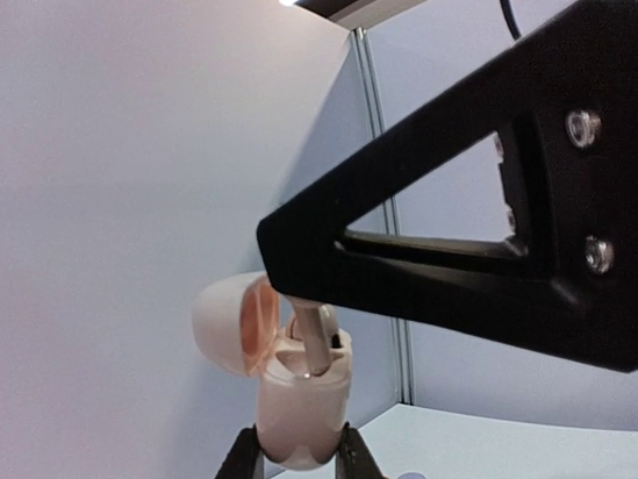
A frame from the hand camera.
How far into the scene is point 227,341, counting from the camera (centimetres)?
~8.1 centimetres.
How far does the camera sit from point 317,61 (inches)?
~32.1 inches.
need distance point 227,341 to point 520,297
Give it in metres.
~0.059 metres.
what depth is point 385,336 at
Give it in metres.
~0.898 metres.
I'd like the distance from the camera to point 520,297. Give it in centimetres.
~6.5 centimetres.
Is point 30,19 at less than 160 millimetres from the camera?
No.
